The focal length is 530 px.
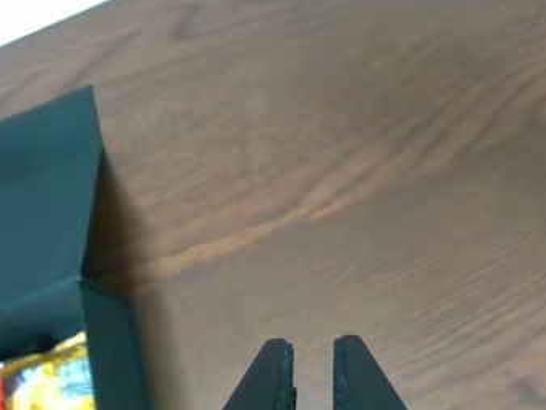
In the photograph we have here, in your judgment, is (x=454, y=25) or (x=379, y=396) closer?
(x=379, y=396)

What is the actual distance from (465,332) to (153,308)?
0.850 feet

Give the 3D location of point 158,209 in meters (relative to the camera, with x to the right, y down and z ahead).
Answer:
(-0.105, 0.003, 0.499)

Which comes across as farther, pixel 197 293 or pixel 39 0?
pixel 39 0

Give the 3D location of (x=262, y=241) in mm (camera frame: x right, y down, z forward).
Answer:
(-8, 31, 465)

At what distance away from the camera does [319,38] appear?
0.528 m

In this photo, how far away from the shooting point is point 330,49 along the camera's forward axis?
520 mm

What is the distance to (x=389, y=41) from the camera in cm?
50.8

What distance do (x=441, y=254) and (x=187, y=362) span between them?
0.740 ft

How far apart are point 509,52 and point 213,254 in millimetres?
331

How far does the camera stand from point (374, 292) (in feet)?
1.404

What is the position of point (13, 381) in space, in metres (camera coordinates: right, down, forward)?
(-0.201, 0.137, 0.427)

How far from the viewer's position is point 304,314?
434mm

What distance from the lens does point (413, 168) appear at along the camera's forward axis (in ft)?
1.498

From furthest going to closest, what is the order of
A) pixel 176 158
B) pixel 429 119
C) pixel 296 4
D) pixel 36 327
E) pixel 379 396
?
1. pixel 296 4
2. pixel 176 158
3. pixel 429 119
4. pixel 36 327
5. pixel 379 396

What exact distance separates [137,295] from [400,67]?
12.63 inches

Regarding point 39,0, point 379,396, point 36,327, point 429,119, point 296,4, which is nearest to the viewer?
point 379,396

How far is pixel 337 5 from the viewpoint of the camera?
0.537m

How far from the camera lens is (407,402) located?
394 millimetres

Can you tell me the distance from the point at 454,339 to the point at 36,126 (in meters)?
0.461

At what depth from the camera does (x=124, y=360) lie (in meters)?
0.423

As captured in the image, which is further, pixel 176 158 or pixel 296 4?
pixel 296 4

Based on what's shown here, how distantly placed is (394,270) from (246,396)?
1.226 ft
